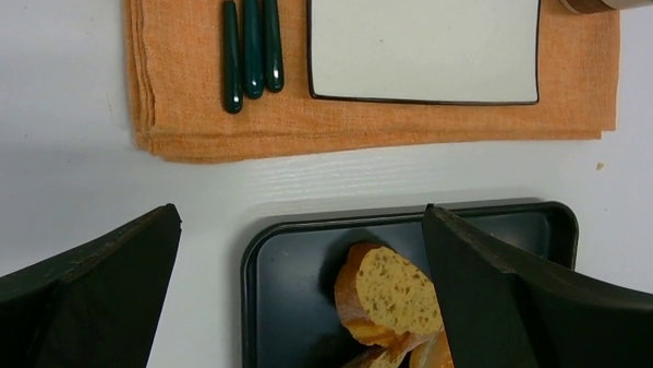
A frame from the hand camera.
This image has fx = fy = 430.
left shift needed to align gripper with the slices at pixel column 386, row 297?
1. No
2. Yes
1. No
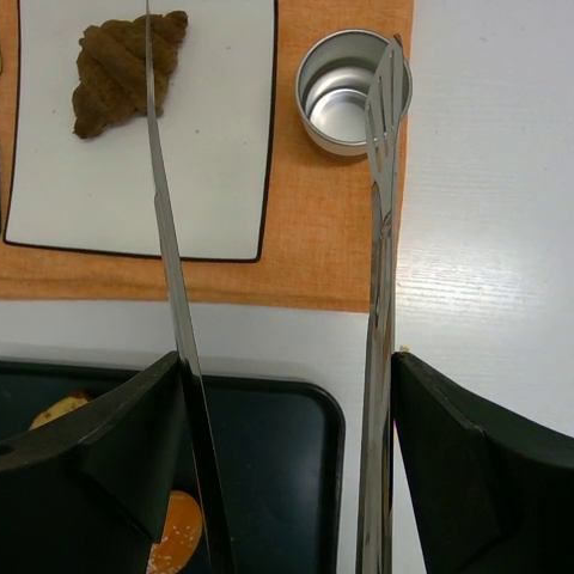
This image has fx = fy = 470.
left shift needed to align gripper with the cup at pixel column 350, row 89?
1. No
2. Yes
1. No
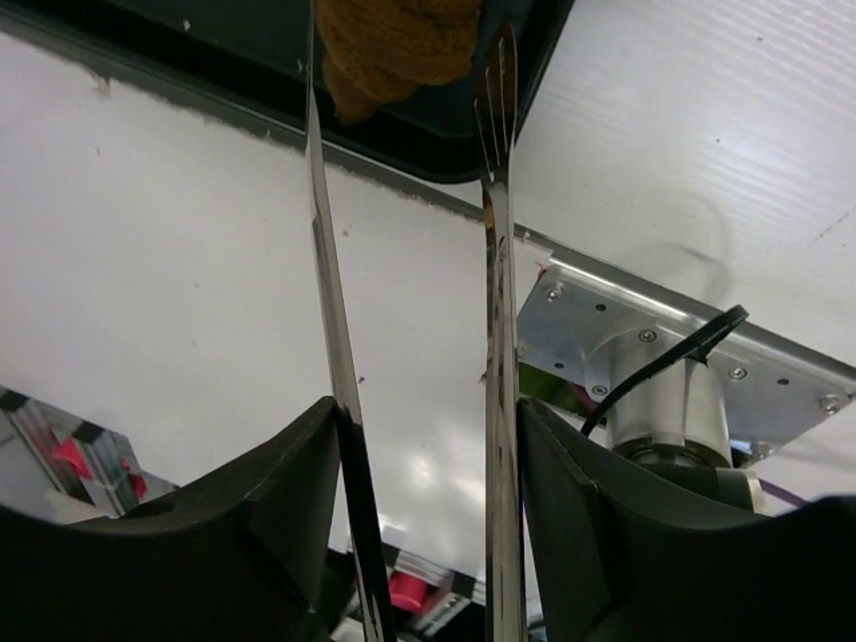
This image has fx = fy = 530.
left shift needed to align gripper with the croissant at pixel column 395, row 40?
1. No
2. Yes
2. Yes
